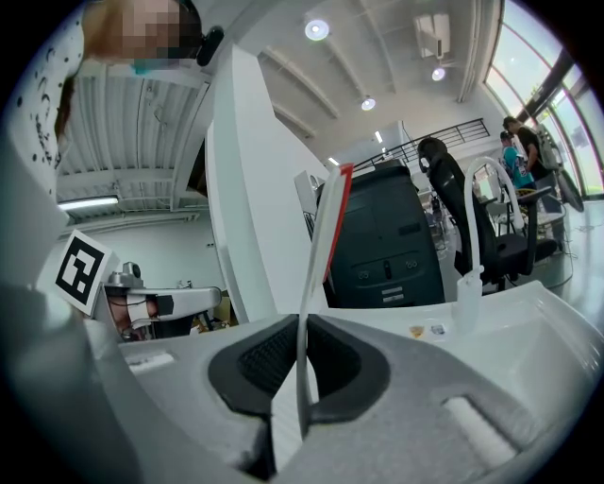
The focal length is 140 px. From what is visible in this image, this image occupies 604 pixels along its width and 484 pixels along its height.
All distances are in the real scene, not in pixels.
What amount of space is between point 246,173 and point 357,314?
0.55 m

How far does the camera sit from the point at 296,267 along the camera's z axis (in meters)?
0.46

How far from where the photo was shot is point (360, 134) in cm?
434.0

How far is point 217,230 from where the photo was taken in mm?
1134

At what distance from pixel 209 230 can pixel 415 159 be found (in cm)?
670.9

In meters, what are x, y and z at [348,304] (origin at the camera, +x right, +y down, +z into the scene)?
(0.233, 0.324, 0.679)

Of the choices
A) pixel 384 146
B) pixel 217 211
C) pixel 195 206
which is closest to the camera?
pixel 217 211

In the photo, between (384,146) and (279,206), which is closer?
(279,206)

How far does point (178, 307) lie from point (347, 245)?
648mm

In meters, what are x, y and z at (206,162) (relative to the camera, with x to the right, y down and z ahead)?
(-0.999, -0.818, 1.190)

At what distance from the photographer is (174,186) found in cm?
187.7

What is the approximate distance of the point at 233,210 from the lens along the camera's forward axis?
1.405ft

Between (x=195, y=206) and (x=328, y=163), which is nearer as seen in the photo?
(x=195, y=206)

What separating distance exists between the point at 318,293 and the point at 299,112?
581.4 cm

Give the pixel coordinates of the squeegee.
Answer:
(321, 236)

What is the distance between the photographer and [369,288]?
0.62 metres

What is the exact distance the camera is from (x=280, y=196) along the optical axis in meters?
0.48

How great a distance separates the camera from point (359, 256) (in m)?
0.64
